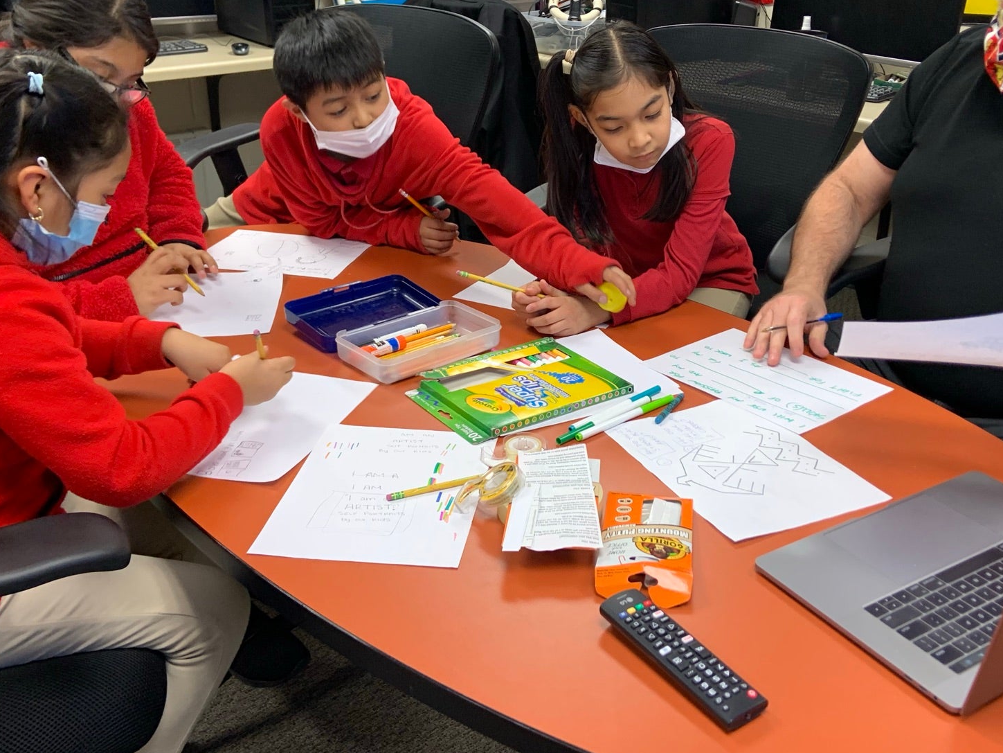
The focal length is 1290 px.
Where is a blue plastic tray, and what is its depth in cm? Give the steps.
Position in the image: (355, 307)
Opposite edges: (290, 323), (430, 291)
Size in the image = √((430 − 290)² + (323 − 291)²) = 144 px
Physical size ≈ 18.4 cm
Distance from the camera = focal length × physical size ÷ size in the image = 1290 × 18.4 ÷ 144 = 164.8 cm
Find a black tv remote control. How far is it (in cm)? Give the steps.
Position in the image: (684, 659)
Opposite edges: (610, 597), (754, 718)
Size in the image = √((754 − 610)² + (718 − 597)²) = 188 px
Physical size ≈ 15.4 cm
Distance from the camera = focal length × physical size ÷ size in the image = 1290 × 15.4 ÷ 188 = 105.7 cm
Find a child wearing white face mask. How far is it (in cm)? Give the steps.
Position in the image: (385, 158)
Opposite edges: (278, 104), (635, 299)
Size in the image = √((635 − 278)² + (299 − 104)²) = 407 px
Physical size ≈ 60.1 cm
Distance from the camera = focal length × physical size ÷ size in the image = 1290 × 60.1 ÷ 407 = 190.5 cm
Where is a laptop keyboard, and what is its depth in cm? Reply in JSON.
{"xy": [957, 603], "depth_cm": 111.4}
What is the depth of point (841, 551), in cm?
117.4
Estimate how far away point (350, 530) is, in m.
1.213
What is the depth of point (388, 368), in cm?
146.0
